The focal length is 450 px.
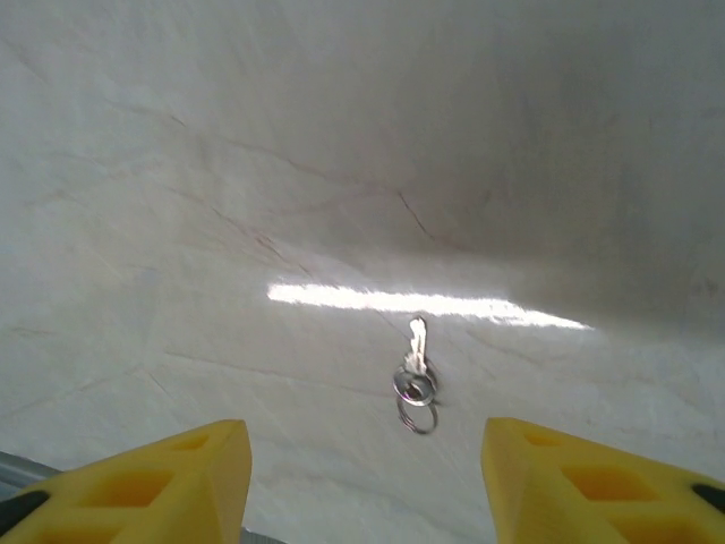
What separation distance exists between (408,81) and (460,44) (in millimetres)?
15

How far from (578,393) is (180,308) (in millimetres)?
141

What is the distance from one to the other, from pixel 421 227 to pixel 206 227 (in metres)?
0.075

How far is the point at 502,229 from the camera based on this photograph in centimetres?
11.7

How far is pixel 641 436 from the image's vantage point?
0.124 metres

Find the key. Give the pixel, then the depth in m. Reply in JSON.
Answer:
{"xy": [418, 353], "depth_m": 0.140}

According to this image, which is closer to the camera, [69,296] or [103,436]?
[69,296]

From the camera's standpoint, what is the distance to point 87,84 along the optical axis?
149 mm

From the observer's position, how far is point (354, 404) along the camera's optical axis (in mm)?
158

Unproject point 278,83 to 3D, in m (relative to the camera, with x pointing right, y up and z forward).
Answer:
(-0.022, 0.054, 0.125)

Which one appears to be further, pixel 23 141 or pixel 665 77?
pixel 23 141

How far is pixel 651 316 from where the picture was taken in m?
0.112

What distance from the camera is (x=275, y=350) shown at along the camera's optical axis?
162 mm

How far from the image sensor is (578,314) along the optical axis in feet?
0.388

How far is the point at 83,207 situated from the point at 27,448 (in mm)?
182

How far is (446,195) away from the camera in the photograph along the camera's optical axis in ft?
0.392

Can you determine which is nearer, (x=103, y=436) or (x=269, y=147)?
(x=269, y=147)

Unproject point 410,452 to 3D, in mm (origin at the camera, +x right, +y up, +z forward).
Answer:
(19, -63, 156)
